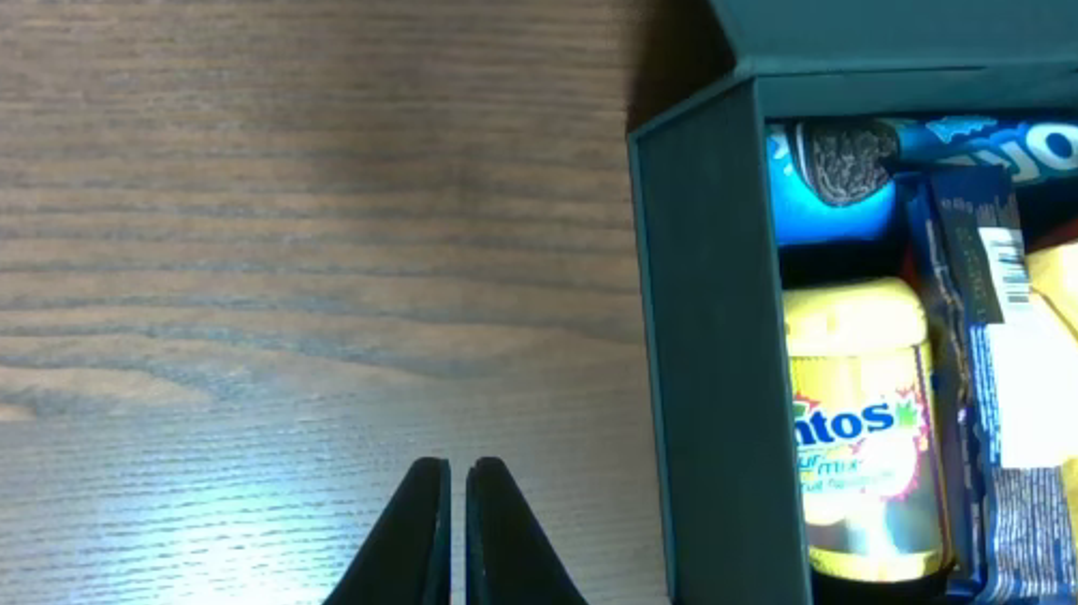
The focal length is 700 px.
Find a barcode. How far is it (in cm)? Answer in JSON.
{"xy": [1003, 247], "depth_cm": 21.2}
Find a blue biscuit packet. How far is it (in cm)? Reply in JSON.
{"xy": [1014, 573], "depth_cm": 19.5}
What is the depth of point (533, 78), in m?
0.27
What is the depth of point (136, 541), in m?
0.24
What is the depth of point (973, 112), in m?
0.25
